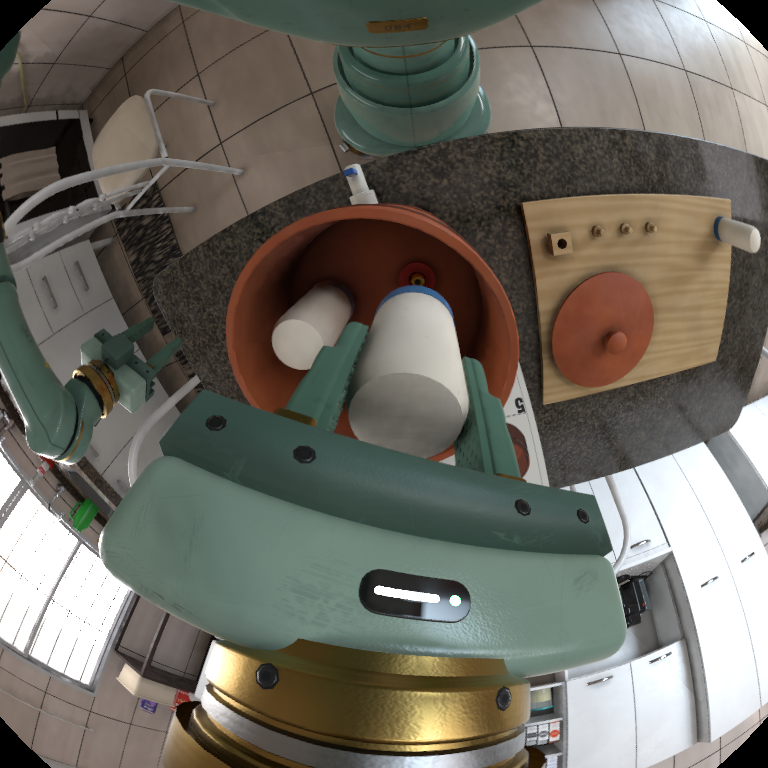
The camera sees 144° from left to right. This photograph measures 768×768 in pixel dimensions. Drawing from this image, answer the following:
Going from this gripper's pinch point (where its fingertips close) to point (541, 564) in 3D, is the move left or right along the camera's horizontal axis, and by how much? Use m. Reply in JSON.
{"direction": "right", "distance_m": 0.019}

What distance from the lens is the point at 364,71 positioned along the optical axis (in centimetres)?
34.1

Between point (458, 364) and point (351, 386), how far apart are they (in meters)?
0.042

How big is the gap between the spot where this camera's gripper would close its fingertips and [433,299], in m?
0.036

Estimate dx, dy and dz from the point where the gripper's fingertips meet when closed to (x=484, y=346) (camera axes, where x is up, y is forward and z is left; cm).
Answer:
(2.1, 12.0, -8.0)

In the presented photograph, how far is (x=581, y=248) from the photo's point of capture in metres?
0.360

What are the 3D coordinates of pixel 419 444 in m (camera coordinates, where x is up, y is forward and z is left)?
(-0.022, 0.111, -0.013)

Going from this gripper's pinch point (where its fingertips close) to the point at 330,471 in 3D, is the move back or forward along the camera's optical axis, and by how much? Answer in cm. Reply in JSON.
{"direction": "back", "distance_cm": 9.3}

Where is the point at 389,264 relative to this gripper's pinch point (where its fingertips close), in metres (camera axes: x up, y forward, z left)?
(0.099, 0.121, 0.008)

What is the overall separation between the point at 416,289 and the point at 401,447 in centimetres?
9.5

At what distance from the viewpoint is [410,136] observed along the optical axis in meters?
0.587

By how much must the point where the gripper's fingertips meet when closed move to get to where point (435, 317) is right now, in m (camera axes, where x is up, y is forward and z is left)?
(0.018, -0.013, -0.010)

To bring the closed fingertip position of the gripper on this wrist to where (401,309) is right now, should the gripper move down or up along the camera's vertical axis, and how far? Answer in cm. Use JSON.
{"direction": "up", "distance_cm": 2.2}

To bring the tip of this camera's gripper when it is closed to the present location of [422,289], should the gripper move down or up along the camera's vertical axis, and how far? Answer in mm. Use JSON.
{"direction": "up", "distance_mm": 40}

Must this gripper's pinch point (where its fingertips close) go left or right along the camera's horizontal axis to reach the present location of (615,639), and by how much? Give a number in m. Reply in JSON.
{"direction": "right", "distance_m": 0.035}

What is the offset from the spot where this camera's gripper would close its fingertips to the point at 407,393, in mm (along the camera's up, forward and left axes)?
(-16, -51, 6)

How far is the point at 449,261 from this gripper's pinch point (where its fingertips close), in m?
0.158

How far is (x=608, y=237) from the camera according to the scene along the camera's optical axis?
340mm

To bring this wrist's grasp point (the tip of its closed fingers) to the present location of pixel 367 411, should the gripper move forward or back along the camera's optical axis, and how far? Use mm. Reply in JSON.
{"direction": "back", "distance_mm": 45}

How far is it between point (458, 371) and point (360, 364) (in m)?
0.036
